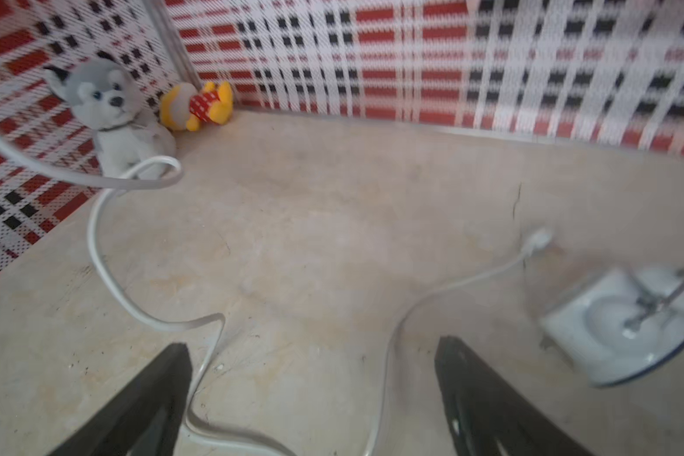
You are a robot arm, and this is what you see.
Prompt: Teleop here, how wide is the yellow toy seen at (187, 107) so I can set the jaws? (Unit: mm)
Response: 99 millimetres

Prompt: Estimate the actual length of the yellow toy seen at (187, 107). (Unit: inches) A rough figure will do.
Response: 7 inches

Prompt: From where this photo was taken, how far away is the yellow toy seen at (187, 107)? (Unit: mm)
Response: 709 millimetres

